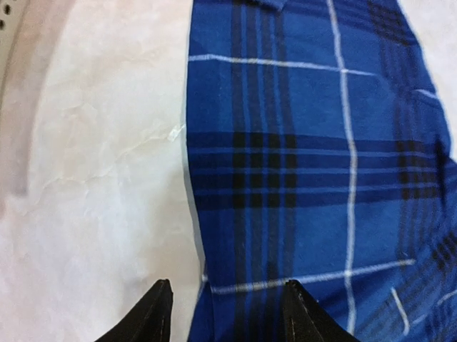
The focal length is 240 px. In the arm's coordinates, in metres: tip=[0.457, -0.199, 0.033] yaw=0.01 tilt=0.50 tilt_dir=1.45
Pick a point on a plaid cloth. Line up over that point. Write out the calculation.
Plaid cloth: pixel (324, 171)
Going straight down, the gripper lands at: (223, 269)
Error right in the image ≈ 0.056 m
Error up in the image ≈ 0.052 m
Image right, in the arm's axes = (cos(yaw), sin(yaw)) = (cos(0.01), sin(0.01)) = (1.000, 0.010)
Image up, in the arm's axes = (-sin(yaw), cos(yaw)) = (-0.010, 1.000)
Move = error right × image right + error up × image up = 0.056 × (1.000, 0.010) + 0.052 × (-0.010, 1.000) = (0.055, 0.053) m
Goal = tip + move = (0.457, -0.199) + (0.055, 0.053) = (0.512, -0.146) m
Distance to move = √(0.055² + 0.053²) = 0.076 m
Lined up already (within 0.02 m)? 0.076 ≥ 0.02, so no
